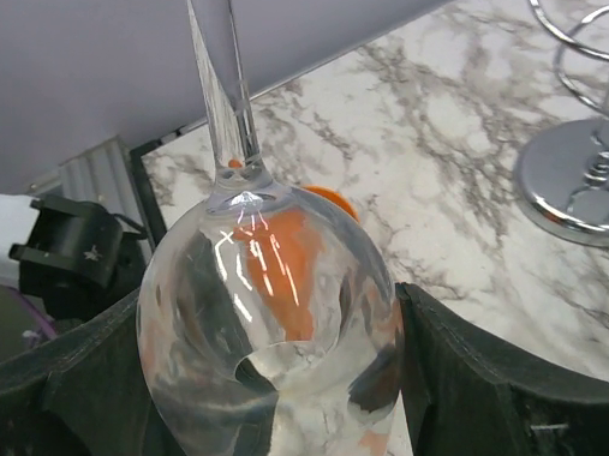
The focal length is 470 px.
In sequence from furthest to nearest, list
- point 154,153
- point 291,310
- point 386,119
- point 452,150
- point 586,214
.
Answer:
point 154,153 > point 386,119 > point 452,150 > point 586,214 > point 291,310

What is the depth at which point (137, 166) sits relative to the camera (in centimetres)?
63.3

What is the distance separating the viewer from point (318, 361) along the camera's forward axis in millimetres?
94

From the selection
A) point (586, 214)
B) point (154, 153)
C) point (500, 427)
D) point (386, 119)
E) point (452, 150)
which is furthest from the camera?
point (154, 153)

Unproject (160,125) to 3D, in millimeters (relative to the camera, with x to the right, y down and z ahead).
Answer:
(-210, -150, 688)

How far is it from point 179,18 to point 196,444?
23.80 inches

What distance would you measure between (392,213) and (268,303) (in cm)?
41.1

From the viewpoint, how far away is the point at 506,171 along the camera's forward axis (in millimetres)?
486

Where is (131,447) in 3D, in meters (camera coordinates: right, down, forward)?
(-0.041, 0.052, 0.111)

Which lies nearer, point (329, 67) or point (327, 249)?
point (327, 249)

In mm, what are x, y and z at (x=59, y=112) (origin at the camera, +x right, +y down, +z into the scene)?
(-323, -153, 617)

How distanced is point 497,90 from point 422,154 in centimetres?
13.1

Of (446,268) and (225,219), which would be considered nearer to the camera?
(225,219)

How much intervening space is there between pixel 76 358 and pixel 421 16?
2.343ft

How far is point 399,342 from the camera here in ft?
0.378

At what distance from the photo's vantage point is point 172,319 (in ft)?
0.310

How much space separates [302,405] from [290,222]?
0.122 feet

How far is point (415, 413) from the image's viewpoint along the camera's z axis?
0.413 feet

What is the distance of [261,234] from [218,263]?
0.034 ft

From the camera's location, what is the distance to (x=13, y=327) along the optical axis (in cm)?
51.4

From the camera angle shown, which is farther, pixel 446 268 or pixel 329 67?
pixel 329 67

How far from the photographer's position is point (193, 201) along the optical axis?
56.8 cm

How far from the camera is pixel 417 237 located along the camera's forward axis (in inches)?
18.33
